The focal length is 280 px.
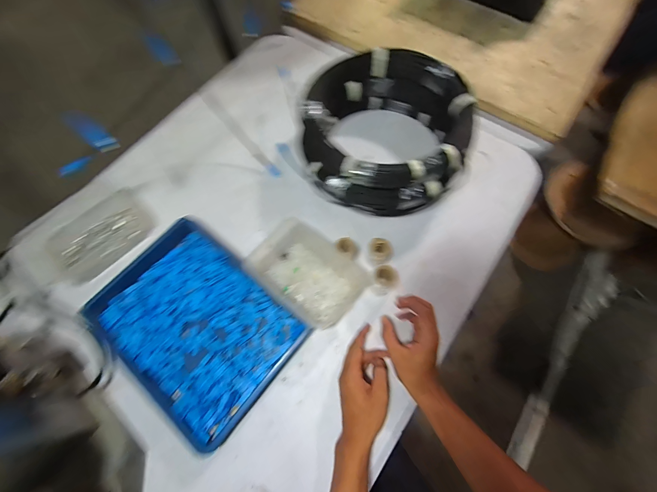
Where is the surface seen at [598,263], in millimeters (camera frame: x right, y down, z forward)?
(1078, 71, 1123)

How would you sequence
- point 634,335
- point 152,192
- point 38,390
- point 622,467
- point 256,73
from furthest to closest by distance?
point 634,335, point 622,467, point 256,73, point 152,192, point 38,390

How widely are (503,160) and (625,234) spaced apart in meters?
0.86

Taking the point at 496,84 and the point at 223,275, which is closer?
the point at 223,275

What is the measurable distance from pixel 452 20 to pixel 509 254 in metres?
0.91

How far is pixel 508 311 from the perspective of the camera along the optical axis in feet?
3.79

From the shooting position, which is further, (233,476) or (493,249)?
(493,249)

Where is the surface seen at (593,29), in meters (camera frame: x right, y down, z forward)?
(0.674, -0.550, 0.716)

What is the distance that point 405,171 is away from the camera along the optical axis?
1.412ft

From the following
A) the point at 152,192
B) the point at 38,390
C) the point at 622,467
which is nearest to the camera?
the point at 38,390

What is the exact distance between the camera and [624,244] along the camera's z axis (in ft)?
3.50

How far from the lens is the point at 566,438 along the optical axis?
3.444ft

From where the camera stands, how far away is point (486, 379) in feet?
3.69

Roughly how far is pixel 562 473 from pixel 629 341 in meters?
0.56

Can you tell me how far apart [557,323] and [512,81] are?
98.1 cm

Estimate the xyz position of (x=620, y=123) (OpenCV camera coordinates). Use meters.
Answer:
(0.853, -0.358, 0.823)

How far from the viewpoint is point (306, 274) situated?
20.19 inches

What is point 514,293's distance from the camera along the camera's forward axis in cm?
115.8

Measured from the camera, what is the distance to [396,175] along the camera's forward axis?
0.44 meters

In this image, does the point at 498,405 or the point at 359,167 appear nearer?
the point at 359,167

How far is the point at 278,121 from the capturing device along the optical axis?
61.2 centimetres

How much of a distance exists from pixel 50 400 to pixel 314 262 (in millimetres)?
433

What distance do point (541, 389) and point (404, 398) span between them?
3.329 ft
